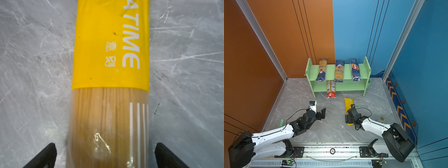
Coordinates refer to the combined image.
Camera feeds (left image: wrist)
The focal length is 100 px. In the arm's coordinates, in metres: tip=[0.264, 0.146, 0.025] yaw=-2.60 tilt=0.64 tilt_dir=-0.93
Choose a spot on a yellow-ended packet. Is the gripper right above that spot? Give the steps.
Yellow-ended packet: pixel (111, 47)
Going straight down, the gripper lands at: (105, 148)
Gap right in the picture ≈ 0.008 m
Gap up in the picture ≈ 0.081 m
Picture right, in the arm's axes = (cos(yaw), sin(yaw)) = (cos(-2.60), sin(-2.60)) = (-0.857, -0.516)
Picture up, in the arm's axes = (-sin(yaw), cos(yaw)) = (0.516, -0.857)
Move = gap right × picture right + gap up × picture up = 0.008 × (-0.857, -0.516) + 0.081 × (0.516, -0.857) = (0.035, -0.074) m
Target = tip + move = (0.264, 0.146) + (0.035, -0.074) = (0.299, 0.072) m
Length of the move = √(0.035² + (-0.074)²) = 0.082 m
Lined up (within 0.02 m)? 0.082 ≥ 0.02, so no
